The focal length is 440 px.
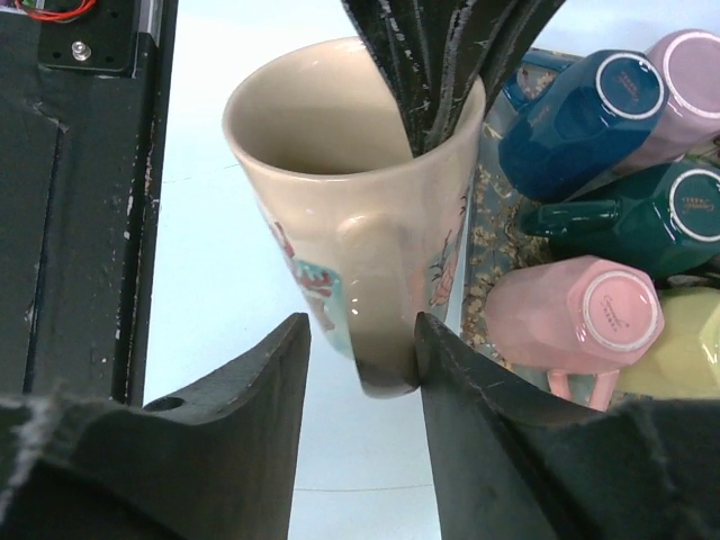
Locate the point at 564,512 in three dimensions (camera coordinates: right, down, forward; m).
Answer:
(0.023, 0.028, 0.051)

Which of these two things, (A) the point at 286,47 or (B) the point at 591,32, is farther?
(B) the point at 591,32

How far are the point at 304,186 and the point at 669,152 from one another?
349 mm

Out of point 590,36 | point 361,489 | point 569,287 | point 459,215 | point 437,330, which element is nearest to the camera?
point 437,330

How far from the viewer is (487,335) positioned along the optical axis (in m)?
0.360

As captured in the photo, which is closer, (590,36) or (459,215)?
(459,215)

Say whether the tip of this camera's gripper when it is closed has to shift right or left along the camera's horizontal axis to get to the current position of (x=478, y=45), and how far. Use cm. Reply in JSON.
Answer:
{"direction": "right", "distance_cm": 3.4}

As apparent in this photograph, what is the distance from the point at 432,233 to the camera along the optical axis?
153 millimetres

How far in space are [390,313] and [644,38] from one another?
0.461m

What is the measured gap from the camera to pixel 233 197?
0.358 meters

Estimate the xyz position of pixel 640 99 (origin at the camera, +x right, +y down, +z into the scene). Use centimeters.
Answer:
(17.7, -11.1, 27.9)

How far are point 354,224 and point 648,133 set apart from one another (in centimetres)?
25.0

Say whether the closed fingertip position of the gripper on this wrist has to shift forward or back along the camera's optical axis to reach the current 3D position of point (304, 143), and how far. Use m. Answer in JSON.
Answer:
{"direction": "forward", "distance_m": 0.038}

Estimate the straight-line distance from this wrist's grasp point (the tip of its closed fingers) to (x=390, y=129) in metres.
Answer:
0.088

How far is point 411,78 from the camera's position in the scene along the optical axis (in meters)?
0.128

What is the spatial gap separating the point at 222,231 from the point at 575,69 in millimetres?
283

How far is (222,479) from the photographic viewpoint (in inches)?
2.43

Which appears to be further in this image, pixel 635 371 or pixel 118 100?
pixel 118 100

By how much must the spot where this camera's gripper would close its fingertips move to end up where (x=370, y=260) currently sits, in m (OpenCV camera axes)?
(0.003, -0.021, -0.014)

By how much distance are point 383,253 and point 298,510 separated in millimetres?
271

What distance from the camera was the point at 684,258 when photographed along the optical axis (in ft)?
0.912

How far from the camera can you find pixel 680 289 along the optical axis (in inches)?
11.85

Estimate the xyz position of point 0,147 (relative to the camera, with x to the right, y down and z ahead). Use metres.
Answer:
(-0.283, -0.097, 0.338)

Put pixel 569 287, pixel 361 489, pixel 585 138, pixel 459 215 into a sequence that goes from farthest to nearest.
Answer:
pixel 361 489 > pixel 585 138 > pixel 569 287 > pixel 459 215

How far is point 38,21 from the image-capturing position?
35.7cm

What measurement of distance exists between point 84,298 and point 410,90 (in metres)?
0.310

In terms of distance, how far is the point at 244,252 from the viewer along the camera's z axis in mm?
352
